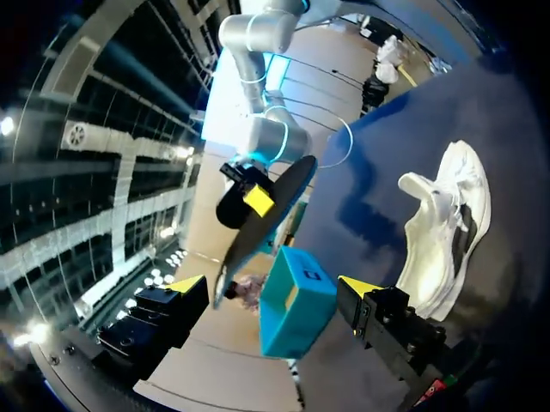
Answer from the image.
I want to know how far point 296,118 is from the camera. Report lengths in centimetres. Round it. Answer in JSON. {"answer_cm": 205}
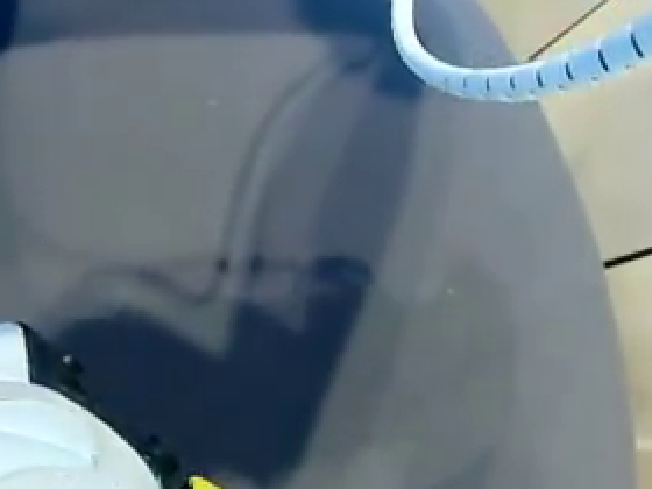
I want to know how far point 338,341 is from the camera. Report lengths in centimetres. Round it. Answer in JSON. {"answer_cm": 35}
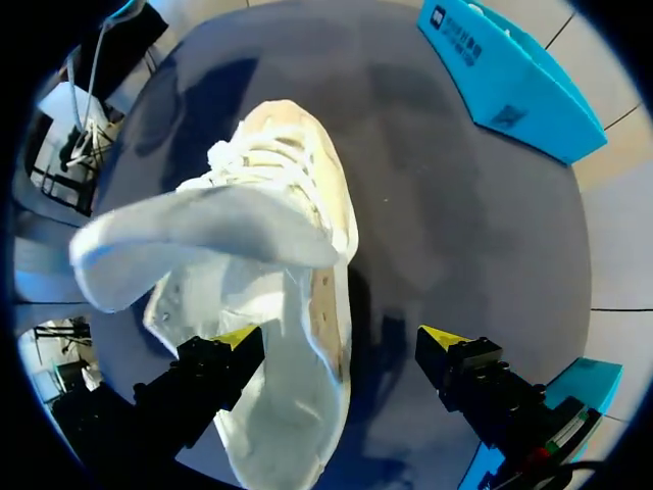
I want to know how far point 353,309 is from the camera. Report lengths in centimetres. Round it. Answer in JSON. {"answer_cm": 18}
